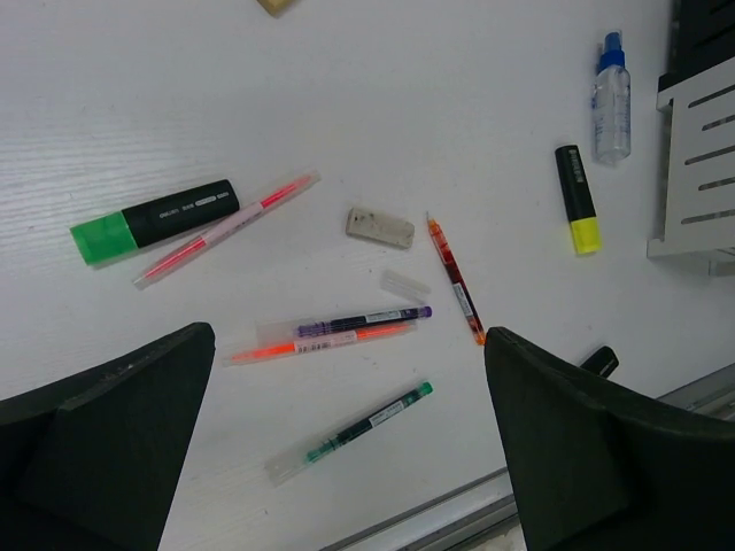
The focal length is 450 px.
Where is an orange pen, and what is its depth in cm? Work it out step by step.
Location: (348, 338)
Edges: (224, 360), (415, 325)
Size in the image = sqrt((415 - 224)**2 + (360 - 325)**2) = 194 px
Real size ~ 15.0 cm
Depth = focal length * real size / size in the image = 450 * 15.0 / 194 = 34.8 cm
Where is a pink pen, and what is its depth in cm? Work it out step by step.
Location: (296, 184)
Edges: (134, 284), (316, 172)
Size in the image = sqrt((316 - 134)**2 + (284 - 172)**2) = 214 px
Real size ~ 15.3 cm
Depth = focal length * real size / size in the image = 450 * 15.3 / 214 = 32.2 cm
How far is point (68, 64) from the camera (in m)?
0.294
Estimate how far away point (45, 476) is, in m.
0.073
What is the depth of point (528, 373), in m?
0.109
